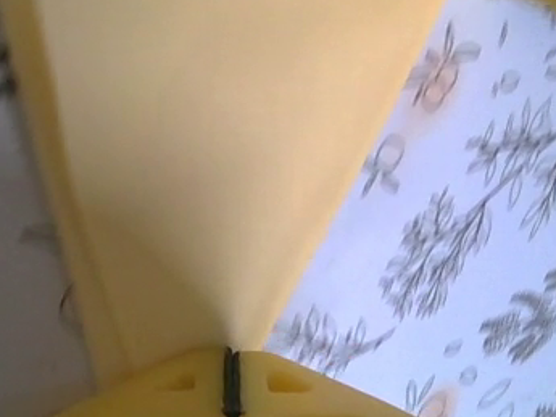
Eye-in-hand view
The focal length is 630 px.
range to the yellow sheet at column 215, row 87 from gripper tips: 4.5 cm
